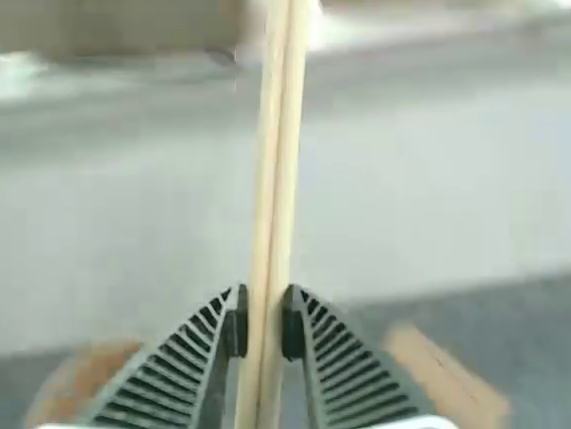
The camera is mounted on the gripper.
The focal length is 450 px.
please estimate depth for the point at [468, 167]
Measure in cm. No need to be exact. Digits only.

41

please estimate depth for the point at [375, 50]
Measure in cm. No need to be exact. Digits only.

34

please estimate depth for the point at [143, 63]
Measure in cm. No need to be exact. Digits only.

33

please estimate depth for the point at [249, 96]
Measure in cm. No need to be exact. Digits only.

36

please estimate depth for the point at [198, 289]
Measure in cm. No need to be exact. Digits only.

47

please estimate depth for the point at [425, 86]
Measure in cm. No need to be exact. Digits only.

36

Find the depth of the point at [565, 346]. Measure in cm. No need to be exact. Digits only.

41

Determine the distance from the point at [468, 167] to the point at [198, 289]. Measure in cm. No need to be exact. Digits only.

29

